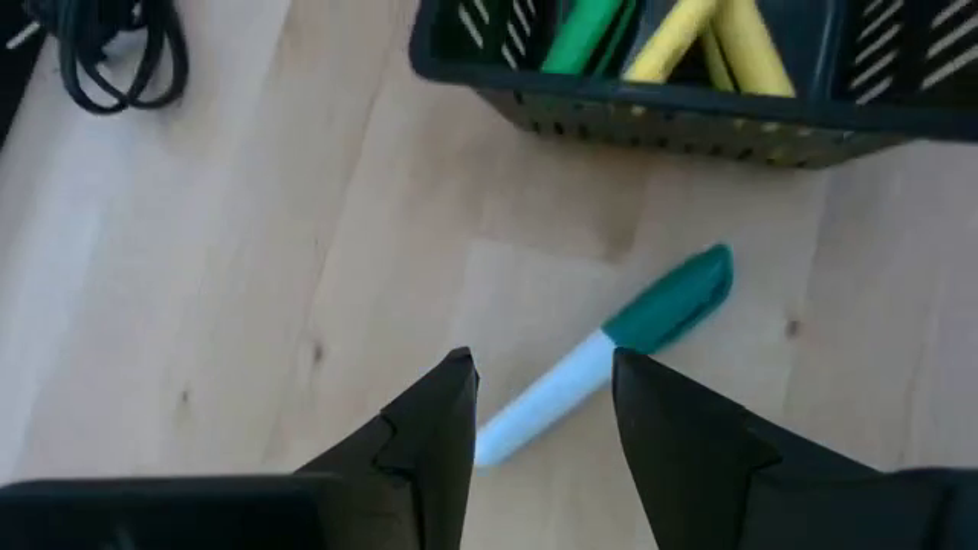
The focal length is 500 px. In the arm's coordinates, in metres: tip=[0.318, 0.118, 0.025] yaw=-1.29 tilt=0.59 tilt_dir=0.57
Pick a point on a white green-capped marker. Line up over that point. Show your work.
White green-capped marker: pixel (683, 297)
Spot straight below the gripper: (550, 370)
Gap right in the image ≈ 0.037 m
Gap up in the image ≈ 0.019 m
Image right, in the arm's axes = (cos(yaw), sin(yaw)) = (cos(-1.29), sin(-1.29)) = (0.277, -0.961)
Image up, in the arm's axes = (-sin(yaw), cos(yaw)) = (0.961, 0.277)
Move = gap right × image right + gap up × image up = 0.037 × (0.277, -0.961) + 0.019 × (0.961, 0.277) = (0.029, -0.030) m
New position = tip + move = (0.318, 0.118) + (0.029, -0.030) = (0.347, 0.088) m
Length of the move = √(0.029² + (-0.030)²) = 0.042 m
Lined up before moving (within 0.02 m)? 0.042 ≥ 0.02, so no
